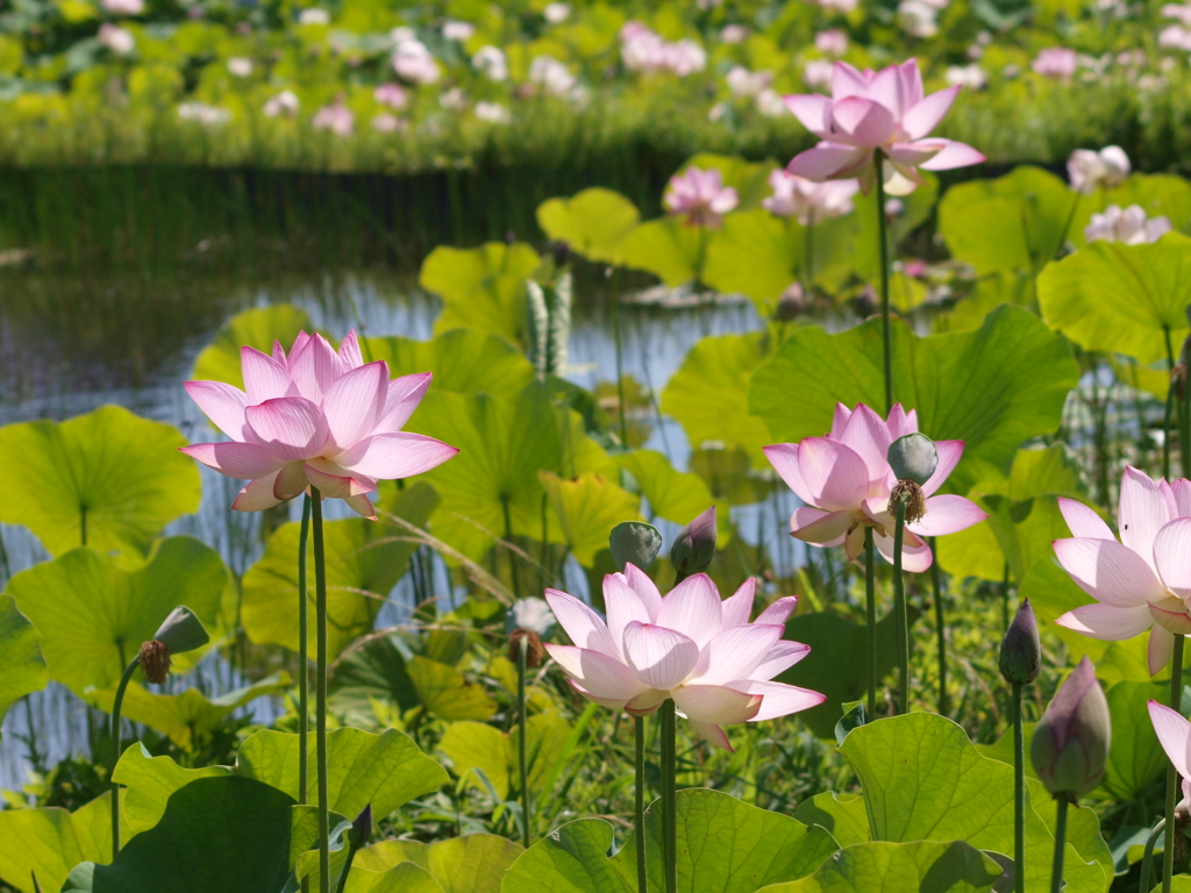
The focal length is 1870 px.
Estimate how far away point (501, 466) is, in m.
2.450
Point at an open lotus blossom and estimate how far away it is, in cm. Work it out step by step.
Position in the image: (682, 652)
Edge pixels: (562, 627), (825, 695)
Size in the image = √((825 − 562)² + (695 − 627)²) = 272 px
Actual size ≈ 19.2 cm
Distance = focal length × actual size / size in the image = 1870 × 19.2 / 272 = 132.0 cm
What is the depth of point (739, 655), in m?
1.327
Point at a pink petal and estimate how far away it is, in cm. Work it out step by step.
Position in the image: (396, 455)
Edge pixels: (335, 459), (457, 450)
Size in the image = √((457 − 335)² + (459 − 450)²) = 122 px
Actual size ≈ 9.4 cm
Distance = focal length × actual size / size in the image = 1870 × 9.4 / 122 = 144.1 cm
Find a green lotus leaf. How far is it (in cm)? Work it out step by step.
Position in the image: (926, 383)
Edge pixels: (751, 383), (1074, 383)
Size in the image = 1074 − 751 = 323 px
Actual size ≈ 36.5 cm
Distance = focal length × actual size / size in the image = 1870 × 36.5 / 323 = 211.3 cm
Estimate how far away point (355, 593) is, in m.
2.381
